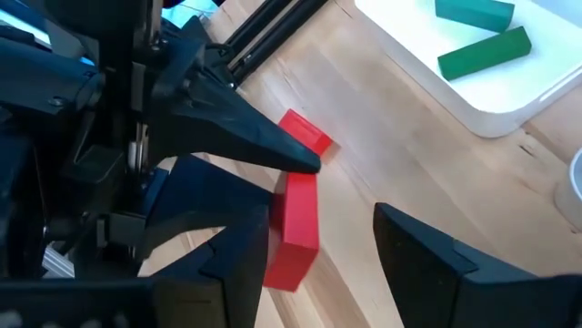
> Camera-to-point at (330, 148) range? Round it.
14 inches
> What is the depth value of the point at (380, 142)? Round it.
13 inches
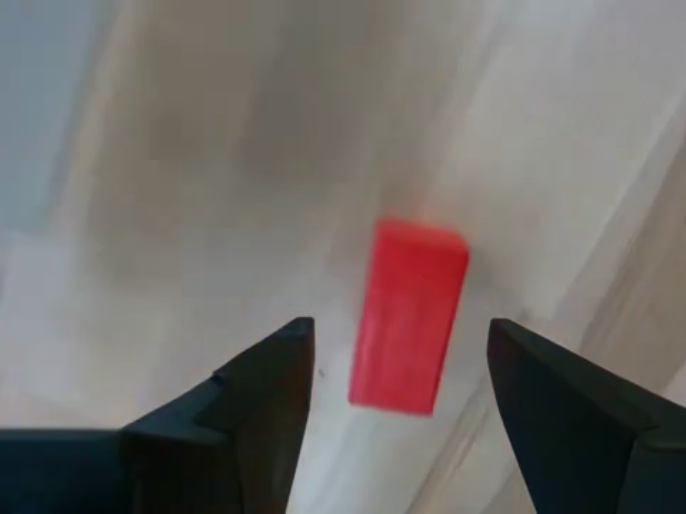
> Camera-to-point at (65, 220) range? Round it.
7 inches
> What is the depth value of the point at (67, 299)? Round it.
7 inches
